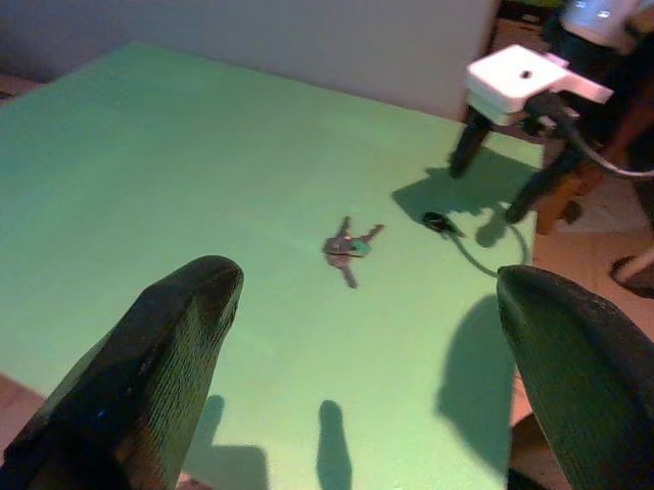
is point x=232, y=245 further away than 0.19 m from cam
yes

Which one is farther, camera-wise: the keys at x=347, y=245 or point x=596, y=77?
the keys at x=347, y=245

